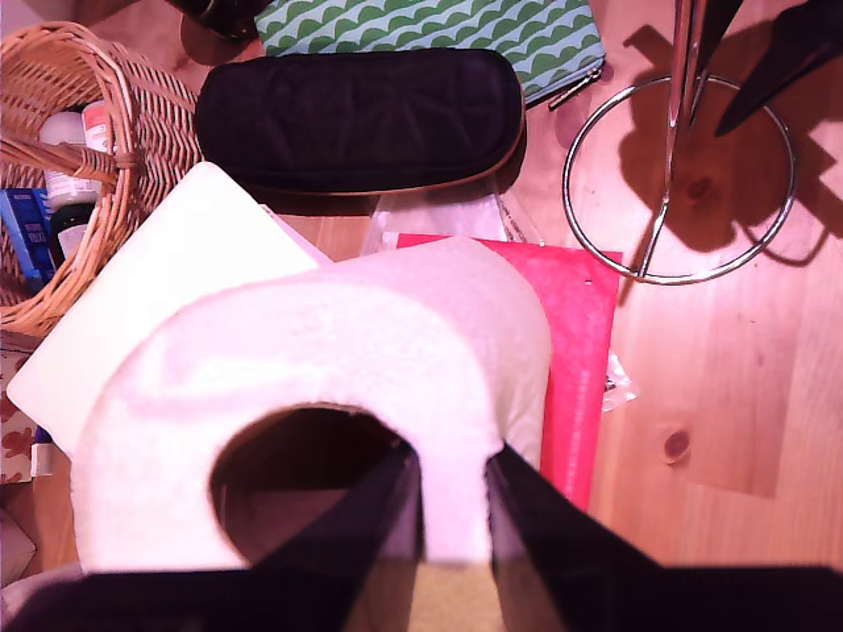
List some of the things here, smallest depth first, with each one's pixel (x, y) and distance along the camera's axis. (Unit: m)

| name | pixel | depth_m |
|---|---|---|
| clear plastic bag | [619, 390] | 0.377 |
| red envelope | [577, 294] | 0.390 |
| green patterned pouch | [551, 45] | 0.399 |
| clear plastic bag | [476, 210] | 0.421 |
| wicker basket | [49, 67] | 0.441 |
| white bottle | [95, 116] | 0.454 |
| white bottle | [62, 190] | 0.473 |
| blue box | [25, 212] | 0.473 |

